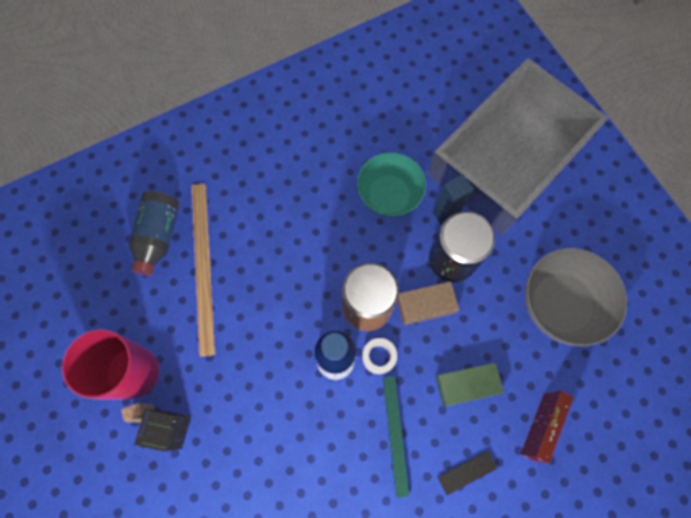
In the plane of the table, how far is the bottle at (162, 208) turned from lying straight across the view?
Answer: ~82 degrees.
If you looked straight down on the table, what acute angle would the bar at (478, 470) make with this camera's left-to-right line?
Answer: ~26 degrees.
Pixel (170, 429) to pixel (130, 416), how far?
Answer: ~7 cm.
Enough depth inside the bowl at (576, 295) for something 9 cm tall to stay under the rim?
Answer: No.
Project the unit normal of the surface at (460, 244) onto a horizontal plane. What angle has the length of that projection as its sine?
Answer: ~0 degrees.
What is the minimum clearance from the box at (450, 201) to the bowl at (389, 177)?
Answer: ~2 cm.
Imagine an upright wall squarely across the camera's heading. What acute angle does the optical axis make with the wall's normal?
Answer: ~73 degrees.
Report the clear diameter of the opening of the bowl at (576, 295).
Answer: ~14 cm.
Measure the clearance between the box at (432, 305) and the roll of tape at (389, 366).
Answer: ~3 cm.
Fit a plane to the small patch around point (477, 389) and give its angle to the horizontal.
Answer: ~0 degrees.
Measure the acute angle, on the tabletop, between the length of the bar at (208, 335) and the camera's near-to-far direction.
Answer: ~8 degrees.
